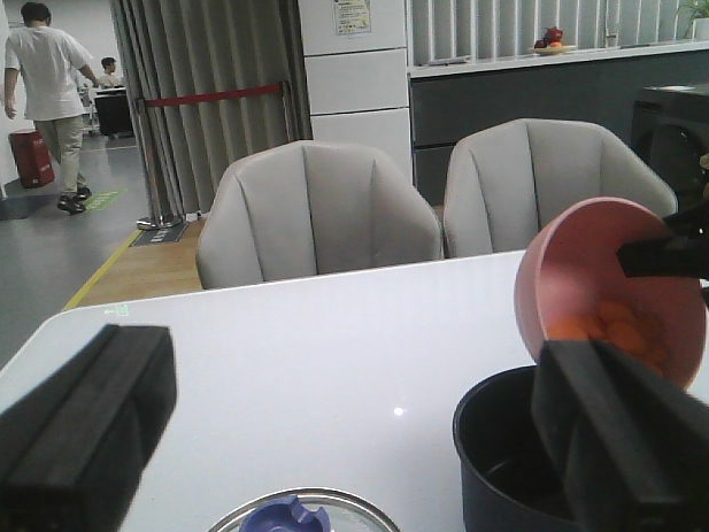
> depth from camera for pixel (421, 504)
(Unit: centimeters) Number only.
46.0
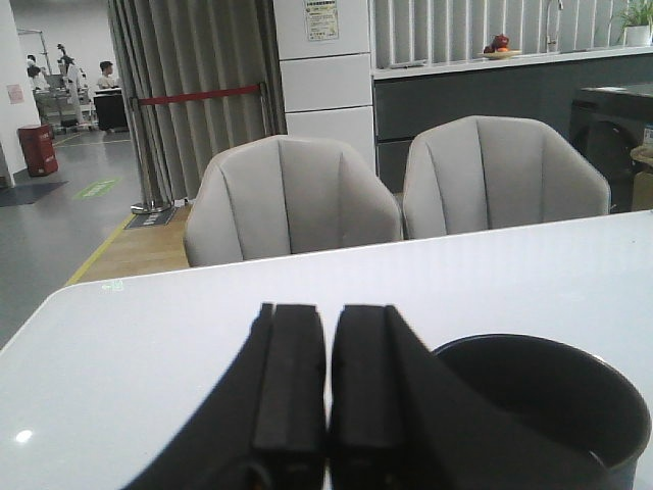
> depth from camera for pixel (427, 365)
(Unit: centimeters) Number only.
8.5
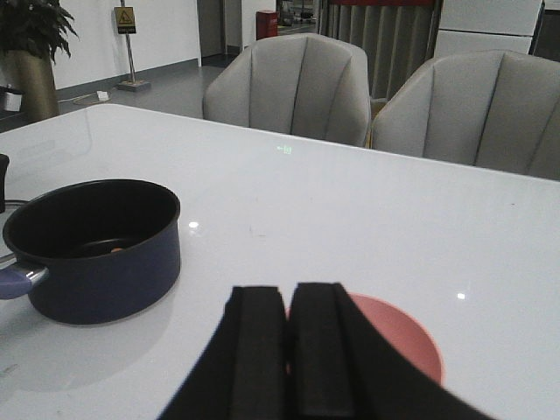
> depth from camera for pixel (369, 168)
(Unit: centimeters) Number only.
80.0
